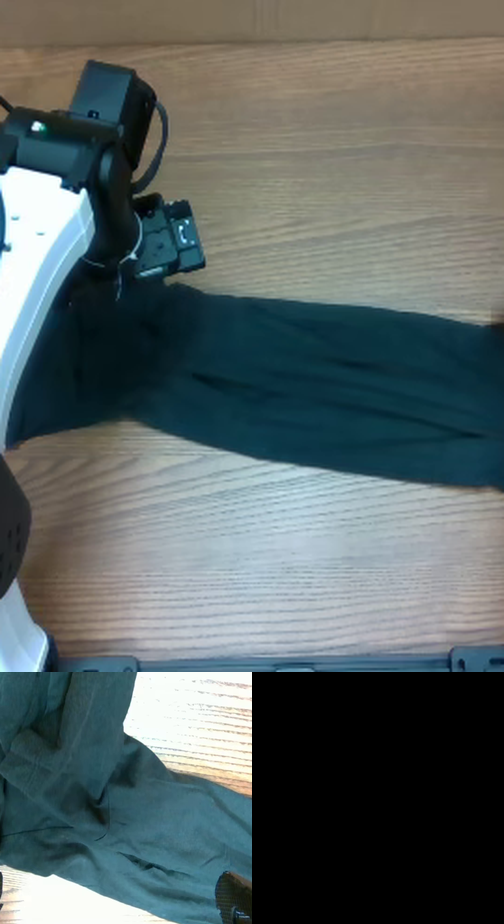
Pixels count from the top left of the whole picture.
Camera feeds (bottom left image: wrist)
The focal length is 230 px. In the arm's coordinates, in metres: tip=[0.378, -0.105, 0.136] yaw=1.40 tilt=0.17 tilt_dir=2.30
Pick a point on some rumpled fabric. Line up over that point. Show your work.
Rumpled fabric: at (61, 798)
Where the gripper would land: (96, 792)
Offset right in the image ≈ -0.031 m
Offset up in the image ≈ -0.003 m
Image right, in the arm's axes = (cos(yaw), sin(yaw)) = (cos(1.40), sin(1.40)) = (0.170, 0.985)
Image up, in the arm's axes = (-sin(yaw), cos(yaw)) = (-0.985, 0.170)
Move = offset right × image right + offset up × image up = -0.031 × (0.170, 0.985) + (-0.003) × (-0.985, 0.170) = (-0.002, -0.031) m
New position = tip + move = (0.378, -0.105) + (-0.002, -0.031) = (0.376, -0.136) m
Distance to move = √((-0.002)² + (-0.031)²) = 0.031 m
Lined up before moving (within 0.02 m)? 0.031 ≥ 0.02, so no
